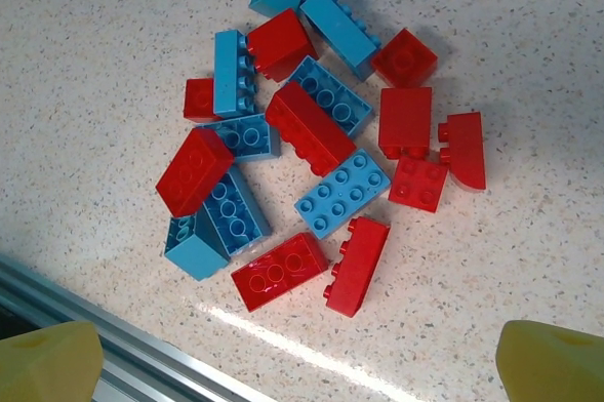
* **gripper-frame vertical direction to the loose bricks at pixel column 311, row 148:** down
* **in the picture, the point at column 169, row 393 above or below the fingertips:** below
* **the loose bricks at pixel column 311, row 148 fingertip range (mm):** 195
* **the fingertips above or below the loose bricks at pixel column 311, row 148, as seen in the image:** below
